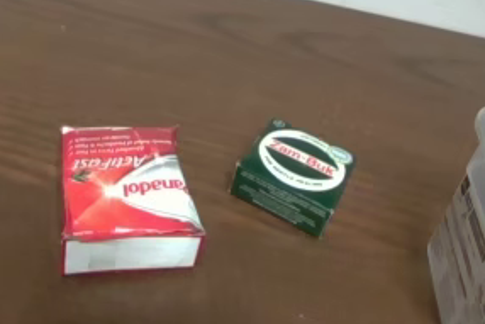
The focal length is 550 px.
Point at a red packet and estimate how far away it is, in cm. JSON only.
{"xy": [133, 229], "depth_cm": 26.7}
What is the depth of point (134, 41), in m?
0.469
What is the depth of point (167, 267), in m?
0.288
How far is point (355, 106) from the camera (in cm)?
45.2
